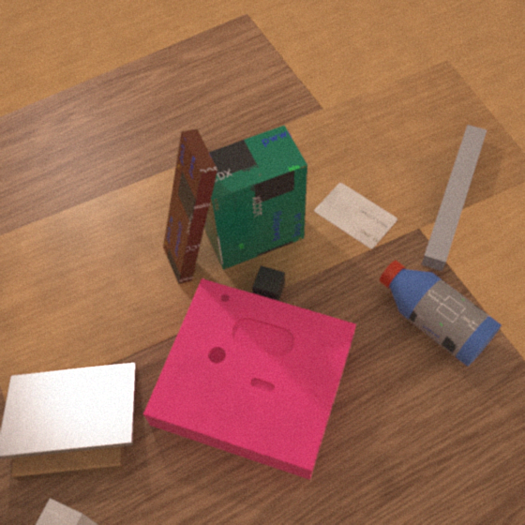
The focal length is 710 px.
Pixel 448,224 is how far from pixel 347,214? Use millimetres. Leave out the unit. 119
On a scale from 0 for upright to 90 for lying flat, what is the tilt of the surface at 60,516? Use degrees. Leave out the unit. 90
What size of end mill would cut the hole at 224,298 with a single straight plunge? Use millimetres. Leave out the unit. 10
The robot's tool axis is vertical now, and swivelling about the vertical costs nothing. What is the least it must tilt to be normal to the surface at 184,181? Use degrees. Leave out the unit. 75
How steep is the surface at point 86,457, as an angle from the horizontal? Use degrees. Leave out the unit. 0
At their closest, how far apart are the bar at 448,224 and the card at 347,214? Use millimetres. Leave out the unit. 43
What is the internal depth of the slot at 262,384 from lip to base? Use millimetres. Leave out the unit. 4
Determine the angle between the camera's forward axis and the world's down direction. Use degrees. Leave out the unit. 29
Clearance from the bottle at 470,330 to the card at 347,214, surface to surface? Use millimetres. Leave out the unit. 44
